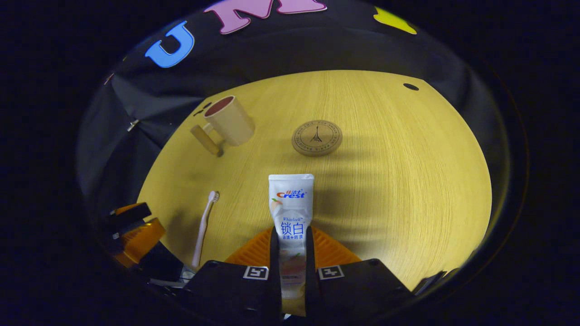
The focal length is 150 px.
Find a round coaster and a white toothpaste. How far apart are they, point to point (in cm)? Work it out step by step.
Round coaster: pixel (317, 138), depth ≈ 26.6 cm
White toothpaste: pixel (291, 186), depth ≈ 13.9 cm
Gap in the image plane ≈ 9.6 cm
Depth gap = 26.6 - 13.9 = 12.7 cm
Total distance = √(gap in the image plane² + depth gap²) = √(9.6² + 12.7²) = 15.9 cm
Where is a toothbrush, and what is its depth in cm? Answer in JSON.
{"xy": [214, 195], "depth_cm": 24.6}
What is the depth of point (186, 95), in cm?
56.8
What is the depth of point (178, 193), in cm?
31.0
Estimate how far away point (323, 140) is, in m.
0.261
